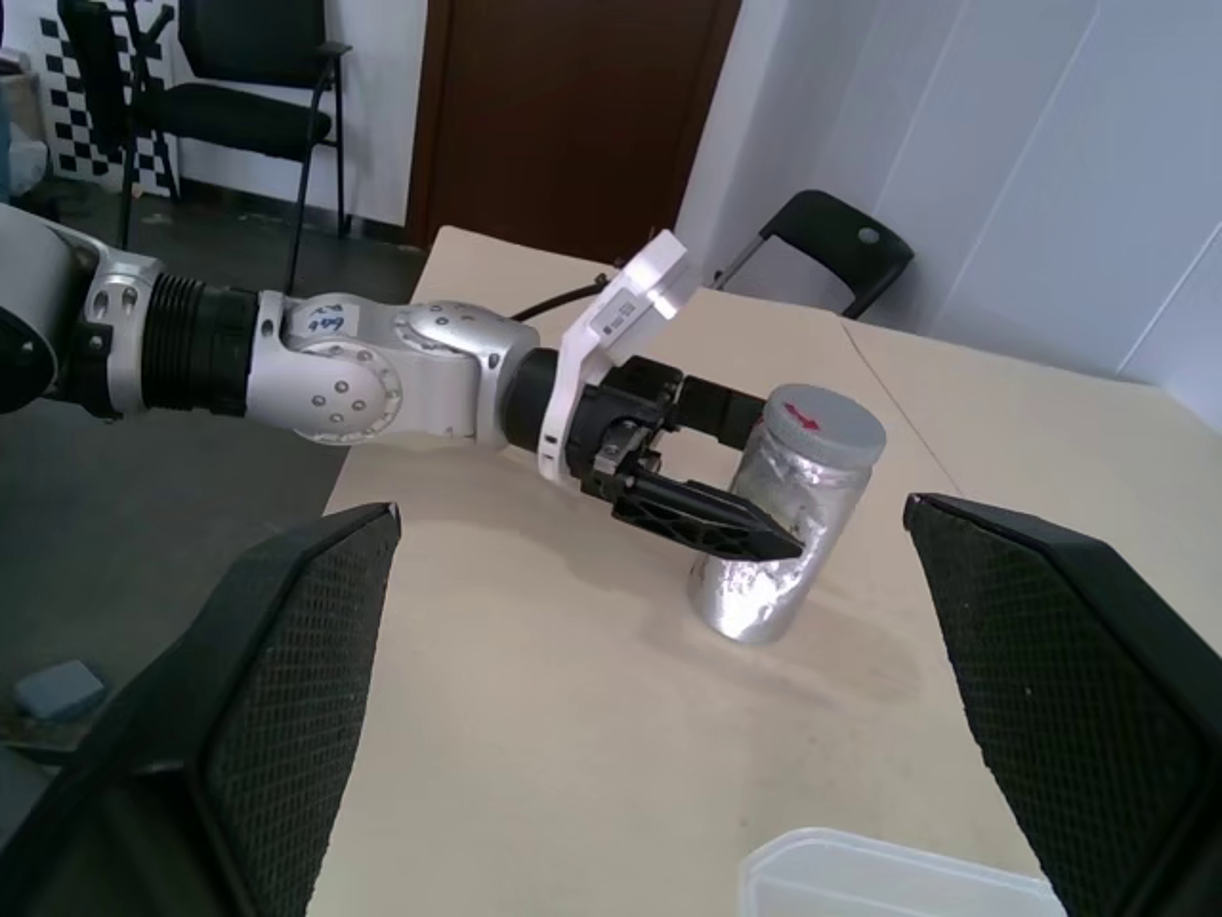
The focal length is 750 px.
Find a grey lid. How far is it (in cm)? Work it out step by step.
Position in the image: (816, 421)
Edges: (766, 404), (882, 448)
Size in the image = √((882 − 766)² + (448 − 404)²) = 124 px
Physical size ≈ 4.7 cm
Distance = focal length × physical size ÷ size in the image = 750 × 4.7 ÷ 124 = 28.4 cm
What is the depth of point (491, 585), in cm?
33.7
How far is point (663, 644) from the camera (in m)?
0.335
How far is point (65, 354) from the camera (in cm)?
28.4
